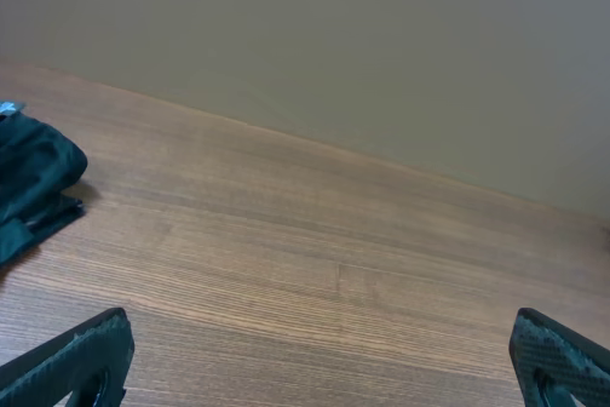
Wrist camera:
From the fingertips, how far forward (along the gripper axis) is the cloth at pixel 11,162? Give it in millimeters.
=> 221 mm
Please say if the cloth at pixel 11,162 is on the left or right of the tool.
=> left
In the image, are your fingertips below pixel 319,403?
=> no
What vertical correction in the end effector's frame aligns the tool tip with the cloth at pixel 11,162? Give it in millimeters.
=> down: 47 mm
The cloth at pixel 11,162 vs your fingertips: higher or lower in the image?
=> higher
